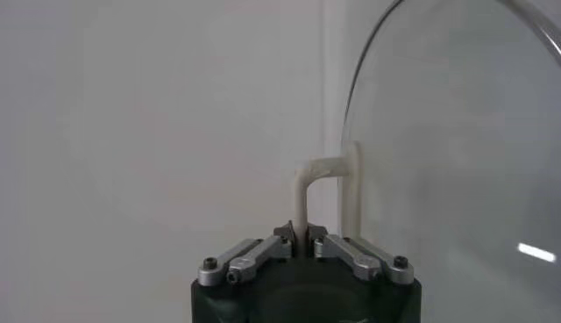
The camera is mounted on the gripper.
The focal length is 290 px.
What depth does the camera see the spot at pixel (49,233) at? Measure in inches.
19.7

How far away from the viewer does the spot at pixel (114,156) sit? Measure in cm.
49.1

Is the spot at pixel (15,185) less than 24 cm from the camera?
no

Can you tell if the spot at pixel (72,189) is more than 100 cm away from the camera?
no

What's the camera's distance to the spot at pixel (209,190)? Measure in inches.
20.4

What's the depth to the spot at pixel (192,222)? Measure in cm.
52.4

